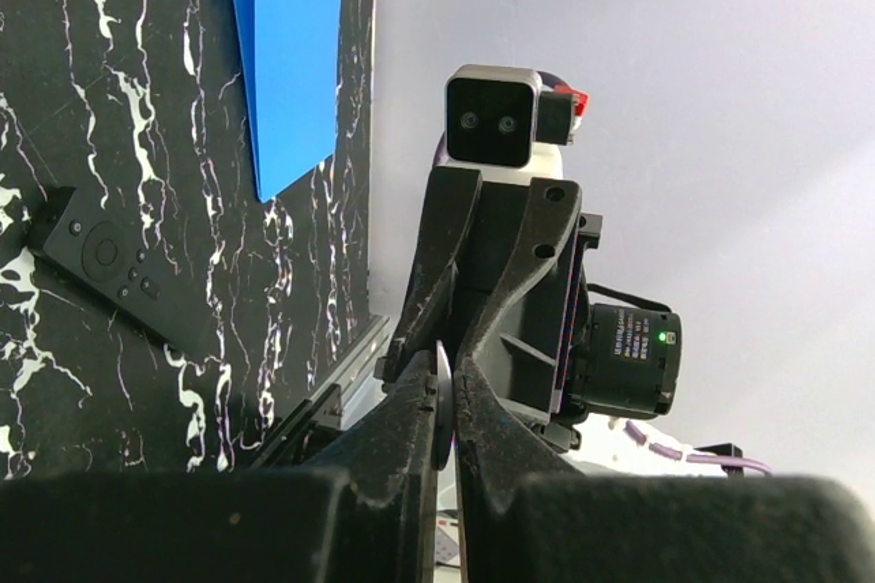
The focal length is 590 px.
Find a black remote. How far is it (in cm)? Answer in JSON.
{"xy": [85, 243], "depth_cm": 29.6}
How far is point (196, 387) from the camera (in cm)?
43.5
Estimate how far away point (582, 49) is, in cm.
70.4
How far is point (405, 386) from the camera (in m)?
0.12
